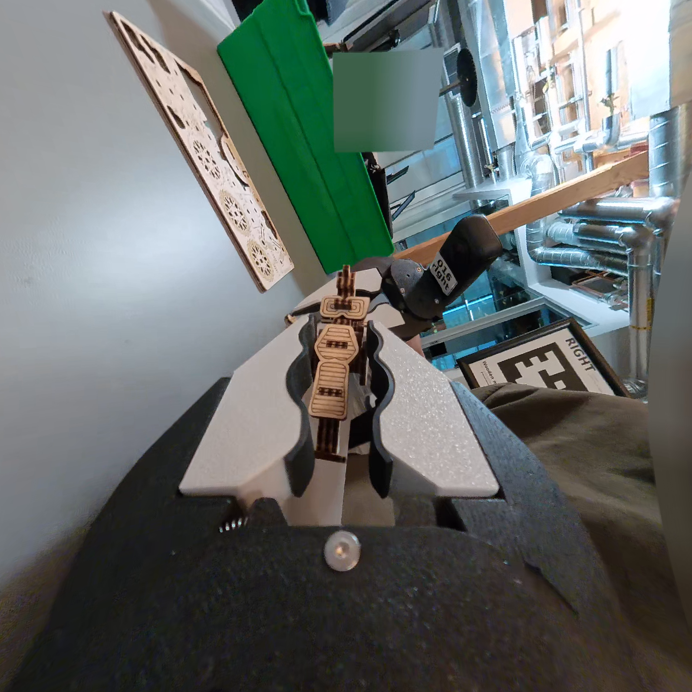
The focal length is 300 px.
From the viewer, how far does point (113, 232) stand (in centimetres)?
11.8

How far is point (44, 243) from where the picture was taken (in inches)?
3.65

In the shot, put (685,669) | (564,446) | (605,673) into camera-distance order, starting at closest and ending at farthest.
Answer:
(605,673) → (685,669) → (564,446)

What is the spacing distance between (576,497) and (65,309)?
323 millimetres

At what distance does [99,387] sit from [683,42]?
3046mm

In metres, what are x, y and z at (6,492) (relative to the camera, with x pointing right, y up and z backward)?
(-0.076, -0.033, -0.067)

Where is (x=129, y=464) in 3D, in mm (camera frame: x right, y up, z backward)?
(-68, -37, -94)

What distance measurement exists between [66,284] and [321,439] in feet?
0.332

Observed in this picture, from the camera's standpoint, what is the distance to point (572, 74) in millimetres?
3290

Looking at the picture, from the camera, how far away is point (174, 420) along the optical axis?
115mm

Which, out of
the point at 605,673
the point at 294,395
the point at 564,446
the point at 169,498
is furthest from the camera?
the point at 564,446

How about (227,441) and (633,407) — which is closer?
(227,441)

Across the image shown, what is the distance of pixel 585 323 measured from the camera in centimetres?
302.7

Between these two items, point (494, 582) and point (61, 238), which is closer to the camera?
point (494, 582)

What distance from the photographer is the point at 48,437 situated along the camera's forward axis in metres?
0.077

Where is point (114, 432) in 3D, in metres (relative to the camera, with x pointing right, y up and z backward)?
(-0.072, -0.027, -0.093)

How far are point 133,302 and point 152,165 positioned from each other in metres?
0.086

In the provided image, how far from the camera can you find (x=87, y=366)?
0.092 metres

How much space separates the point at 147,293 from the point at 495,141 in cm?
550.5

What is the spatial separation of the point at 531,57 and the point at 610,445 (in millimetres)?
5013

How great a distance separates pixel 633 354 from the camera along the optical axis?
2539 mm

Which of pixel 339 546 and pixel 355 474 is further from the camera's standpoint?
pixel 355 474

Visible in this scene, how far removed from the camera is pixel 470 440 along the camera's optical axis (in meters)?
0.074
